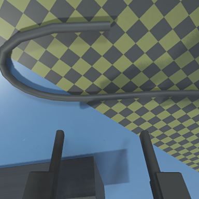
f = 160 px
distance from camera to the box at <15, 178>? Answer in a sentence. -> I'd say 198 mm.
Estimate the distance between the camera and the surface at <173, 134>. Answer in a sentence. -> It's about 186 mm away.
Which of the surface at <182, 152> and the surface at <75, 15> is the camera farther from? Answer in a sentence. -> The farther one is the surface at <182, 152>.
